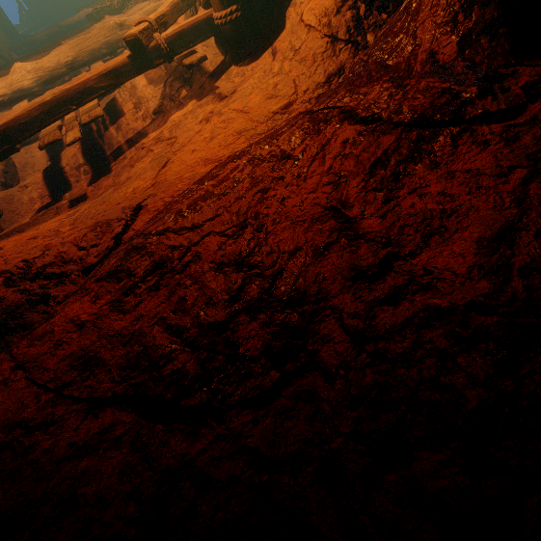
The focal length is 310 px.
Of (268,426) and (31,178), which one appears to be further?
(31,178)

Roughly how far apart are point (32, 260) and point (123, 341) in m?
1.18

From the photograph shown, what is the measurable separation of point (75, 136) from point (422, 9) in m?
3.12

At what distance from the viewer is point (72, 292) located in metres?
1.99

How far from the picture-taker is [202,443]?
1.17m

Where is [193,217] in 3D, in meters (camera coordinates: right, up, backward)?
(-0.44, 0.31, -1.80)

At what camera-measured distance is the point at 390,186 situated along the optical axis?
151cm

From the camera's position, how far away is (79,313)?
4.98 ft

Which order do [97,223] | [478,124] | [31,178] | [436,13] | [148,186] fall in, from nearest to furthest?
[478,124] < [436,13] < [97,223] < [148,186] < [31,178]

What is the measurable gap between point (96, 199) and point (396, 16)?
3.08 meters

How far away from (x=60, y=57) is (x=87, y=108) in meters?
2.45

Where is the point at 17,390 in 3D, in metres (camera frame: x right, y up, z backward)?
(-1.03, -0.49, -1.30)

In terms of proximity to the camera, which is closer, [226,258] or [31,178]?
[226,258]

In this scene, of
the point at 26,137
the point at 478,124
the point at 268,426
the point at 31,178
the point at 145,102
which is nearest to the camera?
the point at 268,426

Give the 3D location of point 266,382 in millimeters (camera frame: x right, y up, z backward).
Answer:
(-14, -449, -1247)

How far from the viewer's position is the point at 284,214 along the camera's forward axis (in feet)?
5.55

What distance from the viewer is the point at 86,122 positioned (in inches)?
130

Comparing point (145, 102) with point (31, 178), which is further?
point (31, 178)

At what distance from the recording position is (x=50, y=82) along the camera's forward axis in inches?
202

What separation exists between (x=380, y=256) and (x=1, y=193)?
553 cm

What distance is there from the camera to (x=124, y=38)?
3188mm

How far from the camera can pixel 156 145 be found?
331cm

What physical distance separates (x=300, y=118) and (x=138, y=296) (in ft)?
5.54
